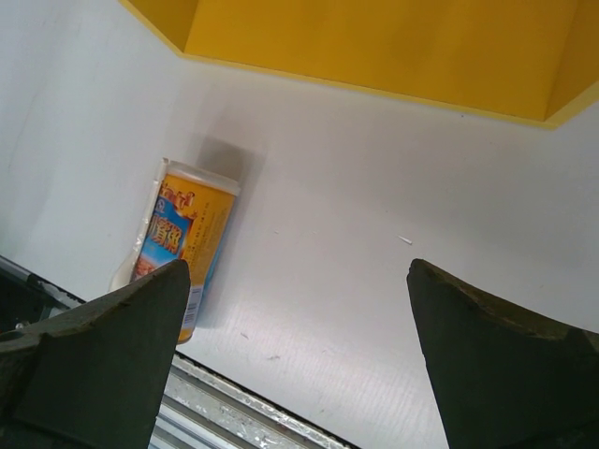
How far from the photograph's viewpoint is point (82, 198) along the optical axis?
0.383 metres

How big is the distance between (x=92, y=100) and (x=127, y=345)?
380 mm

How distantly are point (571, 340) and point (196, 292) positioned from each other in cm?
27.8

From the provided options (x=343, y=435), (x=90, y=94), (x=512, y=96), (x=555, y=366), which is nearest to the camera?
(x=555, y=366)

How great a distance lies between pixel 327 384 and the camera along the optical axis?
31.6cm

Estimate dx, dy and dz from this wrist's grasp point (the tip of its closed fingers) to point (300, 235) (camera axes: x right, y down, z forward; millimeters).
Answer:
(0, -7, 180)

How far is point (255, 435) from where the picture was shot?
1.072 feet

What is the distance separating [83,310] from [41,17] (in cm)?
47.2

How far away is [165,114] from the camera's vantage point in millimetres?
367

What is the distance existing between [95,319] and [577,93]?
0.945ft

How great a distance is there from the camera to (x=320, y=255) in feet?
1.063

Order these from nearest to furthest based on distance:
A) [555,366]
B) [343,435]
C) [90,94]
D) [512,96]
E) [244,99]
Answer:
[555,366] < [512,96] < [343,435] < [244,99] < [90,94]

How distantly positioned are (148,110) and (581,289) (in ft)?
1.371

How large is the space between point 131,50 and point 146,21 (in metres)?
0.092

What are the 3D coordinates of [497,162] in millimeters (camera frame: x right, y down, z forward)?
(159, -51, 296)

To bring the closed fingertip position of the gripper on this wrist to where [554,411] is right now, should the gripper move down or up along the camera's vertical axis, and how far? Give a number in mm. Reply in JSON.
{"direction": "down", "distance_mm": 17}

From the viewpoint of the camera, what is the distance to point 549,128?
0.939 ft

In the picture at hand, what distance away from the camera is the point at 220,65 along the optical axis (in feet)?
1.167

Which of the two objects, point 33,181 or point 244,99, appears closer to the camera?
point 244,99

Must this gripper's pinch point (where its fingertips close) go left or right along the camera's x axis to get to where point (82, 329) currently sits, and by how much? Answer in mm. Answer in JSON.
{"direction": "left", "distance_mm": 46}

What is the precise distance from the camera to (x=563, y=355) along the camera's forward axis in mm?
61

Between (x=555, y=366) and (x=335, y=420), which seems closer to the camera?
(x=555, y=366)

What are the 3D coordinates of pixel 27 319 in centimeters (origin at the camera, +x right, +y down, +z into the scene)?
(-28.9, 10.0, 38.0)

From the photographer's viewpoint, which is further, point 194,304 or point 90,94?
point 90,94

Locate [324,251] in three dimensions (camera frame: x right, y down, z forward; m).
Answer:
(0.019, 0.024, 0.324)

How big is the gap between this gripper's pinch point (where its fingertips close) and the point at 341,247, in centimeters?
17.5

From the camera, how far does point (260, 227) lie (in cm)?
33.8
